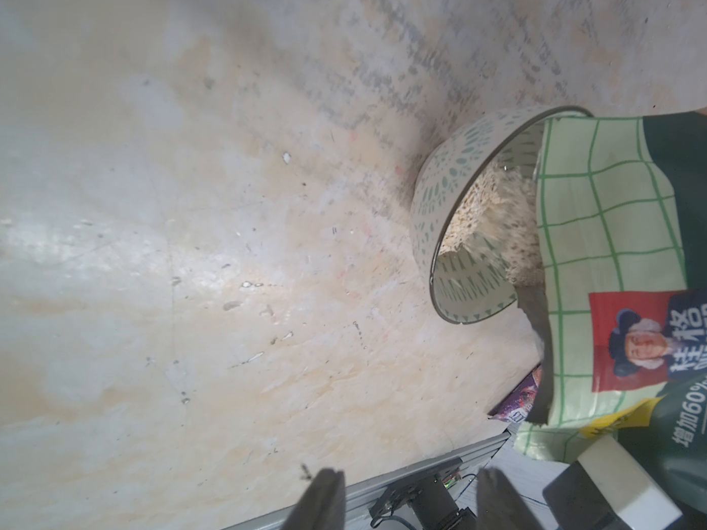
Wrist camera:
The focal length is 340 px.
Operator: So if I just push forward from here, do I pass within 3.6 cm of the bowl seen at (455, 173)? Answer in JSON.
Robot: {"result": false}
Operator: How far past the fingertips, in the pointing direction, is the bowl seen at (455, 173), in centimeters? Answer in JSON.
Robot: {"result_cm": 8.4}
